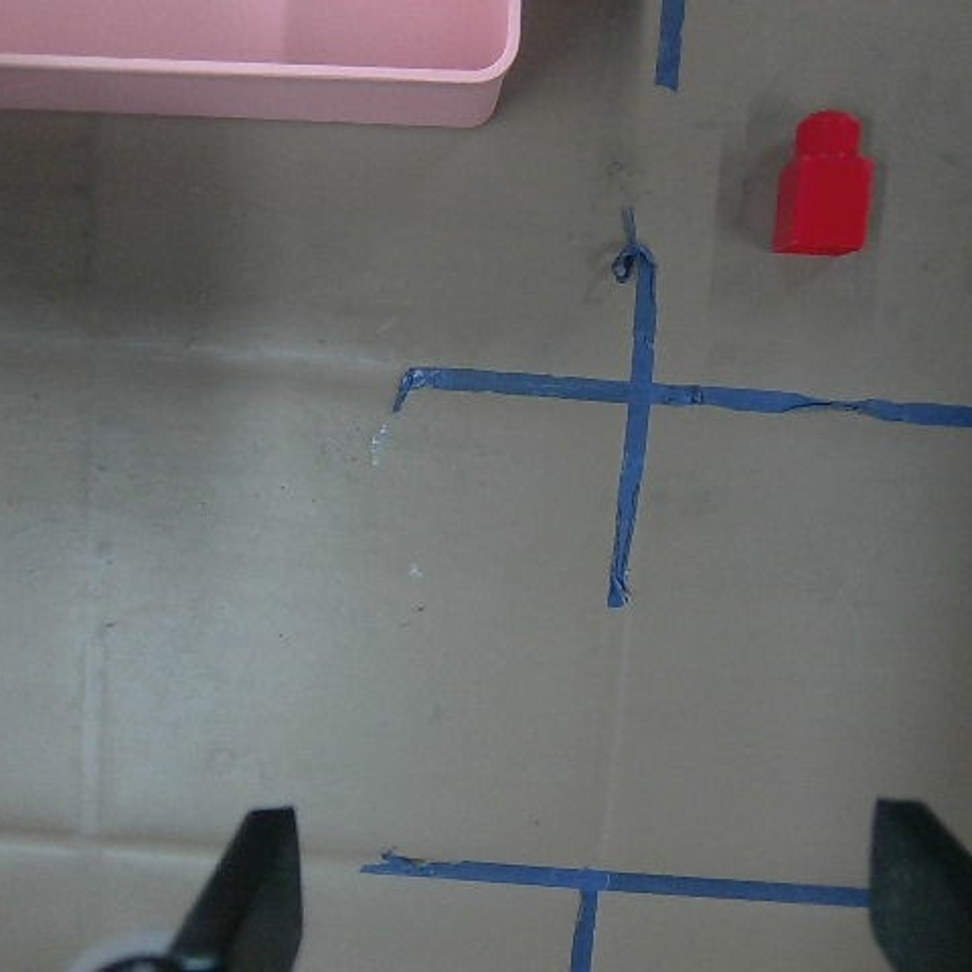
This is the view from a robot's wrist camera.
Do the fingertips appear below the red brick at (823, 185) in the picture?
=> Yes.
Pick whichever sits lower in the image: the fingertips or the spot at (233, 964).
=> The spot at (233, 964).
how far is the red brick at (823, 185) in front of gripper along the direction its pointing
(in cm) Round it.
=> Approx. 25cm.
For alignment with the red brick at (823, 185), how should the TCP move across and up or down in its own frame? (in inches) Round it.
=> Right 5in, then up 6in.
